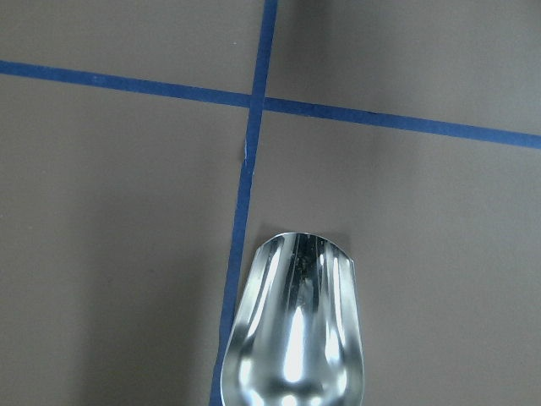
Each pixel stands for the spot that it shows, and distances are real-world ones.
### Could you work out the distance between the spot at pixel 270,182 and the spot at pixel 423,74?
14.4 cm

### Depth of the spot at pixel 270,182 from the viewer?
30.2 cm

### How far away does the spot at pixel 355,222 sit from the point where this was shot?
30.4 cm

